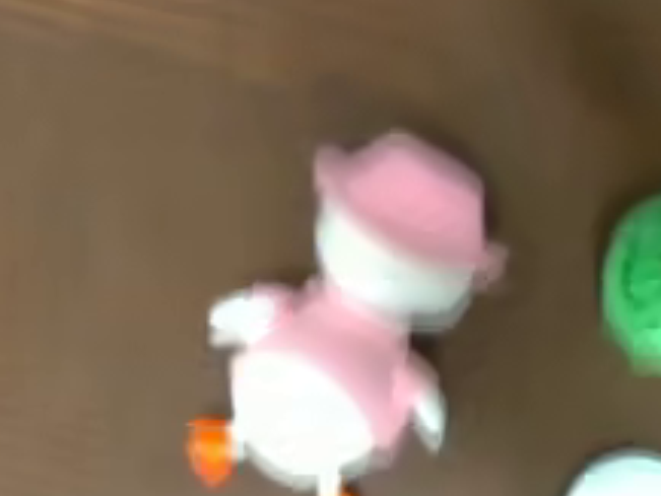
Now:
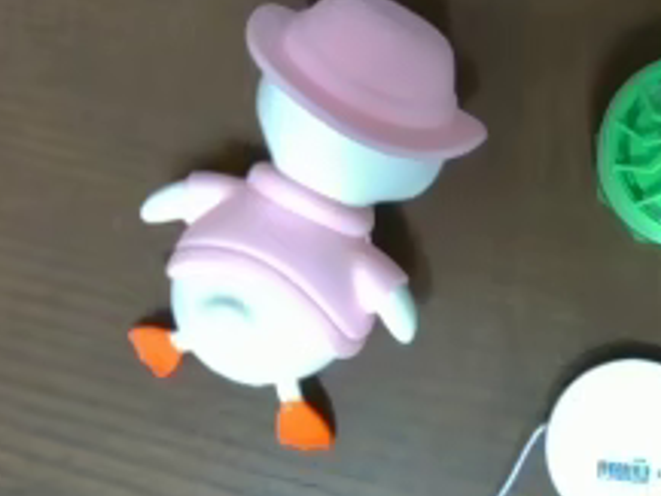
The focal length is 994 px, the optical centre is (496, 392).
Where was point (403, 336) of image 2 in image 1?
[433, 439]
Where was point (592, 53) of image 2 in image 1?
[594, 206]
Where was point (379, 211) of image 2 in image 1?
[415, 323]
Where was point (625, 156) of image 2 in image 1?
[628, 278]
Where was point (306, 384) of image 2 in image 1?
[339, 489]
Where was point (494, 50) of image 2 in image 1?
[511, 203]
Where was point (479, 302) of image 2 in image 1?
[496, 417]
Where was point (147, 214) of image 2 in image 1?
[214, 321]
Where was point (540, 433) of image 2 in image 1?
out of view
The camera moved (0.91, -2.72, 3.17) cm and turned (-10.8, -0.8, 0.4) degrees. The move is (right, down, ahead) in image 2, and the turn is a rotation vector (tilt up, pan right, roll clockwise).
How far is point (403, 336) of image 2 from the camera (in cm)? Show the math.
Same point in image 1: (433, 439)
Lens distortion: small
With the camera's turn undone = (433, 439) rotated by (10.8, 0.8, -0.4) degrees = (446, 251)
Parallax in y = 251 - 336 = -85 px
Pixels from centre = 251 - 392 = -141 px
Depth = (focal length · move down - pixels from centre · move ahead) / parallax = (994 · (-2.72) - (-141) · 3.17) / (-85) = (-2703.68 - (-446.97)) / (-85) = -2256.71 / (-85) = 26.5 cm
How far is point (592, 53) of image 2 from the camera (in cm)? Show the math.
Same point in image 1: (594, 206)
Lens distortion: small
With the camera's turn undone = (594, 206) rotated by (10.8, 0.8, -0.4) degrees = (612, 1)
Parallax in y = 1 - 53 = -52 px
Pixels from centre = 1 - 392 = -391 px
Depth = (focal length · move down - pixels from centre · move ahead) / parallax = (994 · (-2.72) - (-391) · 3.17) / (-52) = (-2703.68 - (-1239.47)) / (-52) = -1464.21 / (-52) = 28.2 cm
